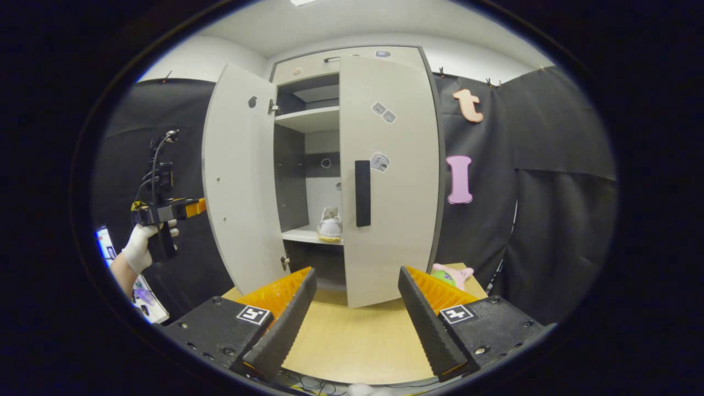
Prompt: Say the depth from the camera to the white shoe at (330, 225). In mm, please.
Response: About 506 mm.

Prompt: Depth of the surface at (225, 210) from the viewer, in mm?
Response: About 343 mm.

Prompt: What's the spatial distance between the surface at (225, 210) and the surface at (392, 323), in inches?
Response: I get 28.1 in.

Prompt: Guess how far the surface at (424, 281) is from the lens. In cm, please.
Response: 11.1 cm from the camera.

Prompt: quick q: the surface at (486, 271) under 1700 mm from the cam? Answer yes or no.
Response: Yes

